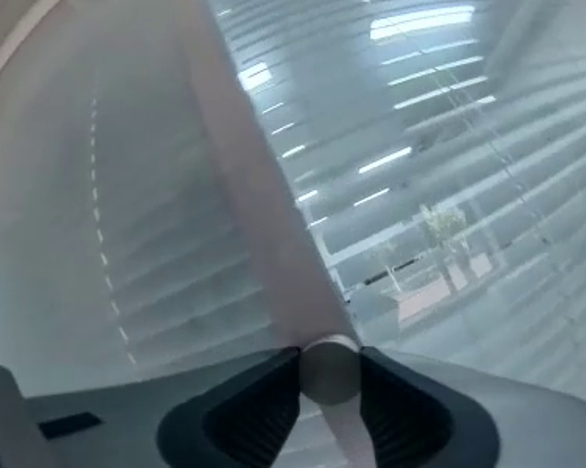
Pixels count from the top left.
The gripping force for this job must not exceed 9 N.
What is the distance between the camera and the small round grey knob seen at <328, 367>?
0.099m
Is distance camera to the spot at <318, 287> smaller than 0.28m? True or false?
true
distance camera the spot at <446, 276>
0.128m
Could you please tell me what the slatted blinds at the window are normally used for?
They are used to control light and privacy at a window.
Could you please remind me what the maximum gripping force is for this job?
9 N
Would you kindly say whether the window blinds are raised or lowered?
They are lowered.
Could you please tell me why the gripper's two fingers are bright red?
The gripper's two fingers are not bright red; they are black.
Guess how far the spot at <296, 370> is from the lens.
0.100m
